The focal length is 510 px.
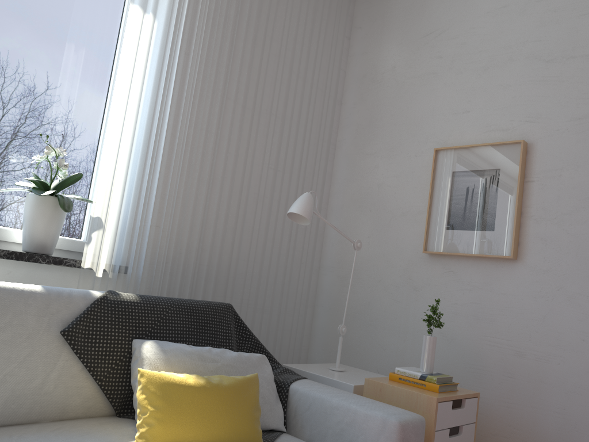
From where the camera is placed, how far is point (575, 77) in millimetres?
2174

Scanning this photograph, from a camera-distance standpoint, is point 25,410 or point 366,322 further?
point 366,322

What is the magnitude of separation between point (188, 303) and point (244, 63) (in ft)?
3.94

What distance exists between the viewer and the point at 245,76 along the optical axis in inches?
95.4

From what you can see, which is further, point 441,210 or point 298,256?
point 298,256

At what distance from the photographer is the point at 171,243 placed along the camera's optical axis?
7.12 feet

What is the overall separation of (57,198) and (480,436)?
78.1 inches

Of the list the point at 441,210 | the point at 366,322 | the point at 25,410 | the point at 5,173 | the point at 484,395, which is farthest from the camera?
the point at 366,322

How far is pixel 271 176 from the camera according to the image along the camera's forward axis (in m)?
2.57

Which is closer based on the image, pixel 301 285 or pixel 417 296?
pixel 417 296

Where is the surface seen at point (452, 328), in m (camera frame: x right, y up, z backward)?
(0.73, -0.46, -2.35)

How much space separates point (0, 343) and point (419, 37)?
243 cm

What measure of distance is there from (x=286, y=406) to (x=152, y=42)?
1.51 meters

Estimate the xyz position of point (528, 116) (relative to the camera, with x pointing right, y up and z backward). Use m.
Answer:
(1.05, 0.51, -2.28)

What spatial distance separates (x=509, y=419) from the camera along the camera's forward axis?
212cm

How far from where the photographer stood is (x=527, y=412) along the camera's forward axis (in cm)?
207

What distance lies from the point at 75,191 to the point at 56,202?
0.92ft

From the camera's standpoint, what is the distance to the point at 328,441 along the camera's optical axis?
169 centimetres

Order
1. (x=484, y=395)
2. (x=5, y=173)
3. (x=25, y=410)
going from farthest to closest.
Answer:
(x=484, y=395)
(x=5, y=173)
(x=25, y=410)

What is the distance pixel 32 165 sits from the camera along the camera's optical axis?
6.78ft

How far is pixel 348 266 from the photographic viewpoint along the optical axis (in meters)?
2.83

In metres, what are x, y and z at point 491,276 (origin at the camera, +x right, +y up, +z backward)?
(0.88, -0.21, -2.27)

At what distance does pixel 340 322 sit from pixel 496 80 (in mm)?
1455
